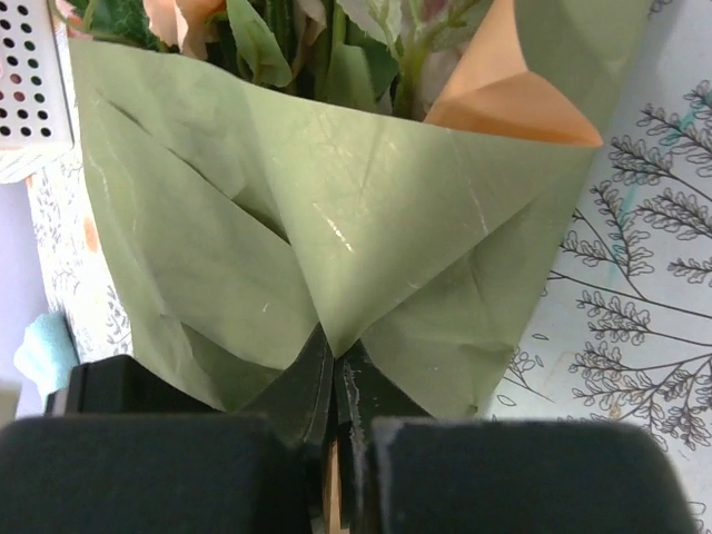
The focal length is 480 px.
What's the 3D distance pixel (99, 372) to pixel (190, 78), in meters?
Around 0.091 meters, point to point.
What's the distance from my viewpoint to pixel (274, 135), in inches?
Pixel (274, 135) sits about 4.5 inches away.
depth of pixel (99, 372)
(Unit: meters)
Roughly 0.140 meters from the viewpoint.
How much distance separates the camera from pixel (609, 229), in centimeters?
Somewhere near 13.1 centimeters.
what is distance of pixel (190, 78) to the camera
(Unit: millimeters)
About 138 millimeters from the camera.
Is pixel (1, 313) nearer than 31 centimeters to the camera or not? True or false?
False
